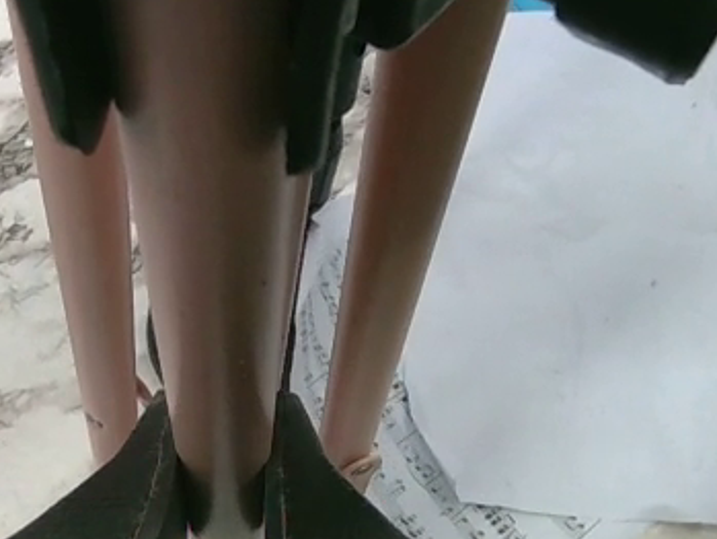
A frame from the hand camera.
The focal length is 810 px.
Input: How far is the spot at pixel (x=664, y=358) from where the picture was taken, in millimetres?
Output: Roughly 421 mm.
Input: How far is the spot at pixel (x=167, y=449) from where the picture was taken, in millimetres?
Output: Roughly 111 mm.
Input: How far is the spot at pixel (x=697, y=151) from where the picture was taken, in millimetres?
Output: Roughly 511 mm.
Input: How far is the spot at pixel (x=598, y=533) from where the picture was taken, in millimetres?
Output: Roughly 365 mm.
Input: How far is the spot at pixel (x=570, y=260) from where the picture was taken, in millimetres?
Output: Roughly 442 mm.
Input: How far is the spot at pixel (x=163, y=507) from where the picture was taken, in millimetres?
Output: Roughly 91 mm.
